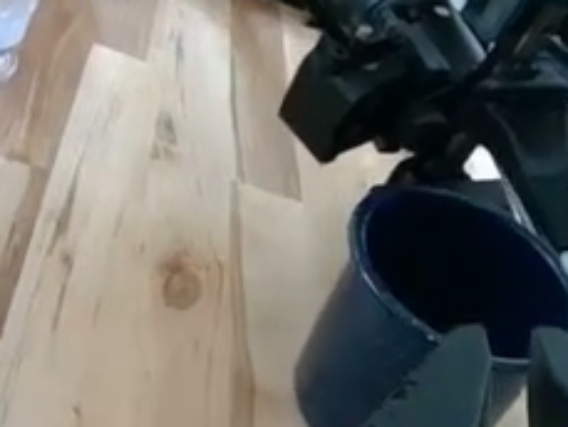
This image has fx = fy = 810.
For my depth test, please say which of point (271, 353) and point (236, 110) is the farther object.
point (236, 110)
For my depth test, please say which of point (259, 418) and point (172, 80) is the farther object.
point (172, 80)
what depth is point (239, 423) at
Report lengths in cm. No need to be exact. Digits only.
33
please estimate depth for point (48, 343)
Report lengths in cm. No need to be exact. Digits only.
33
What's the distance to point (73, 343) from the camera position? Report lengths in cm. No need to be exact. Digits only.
33
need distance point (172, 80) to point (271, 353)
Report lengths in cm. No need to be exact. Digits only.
23
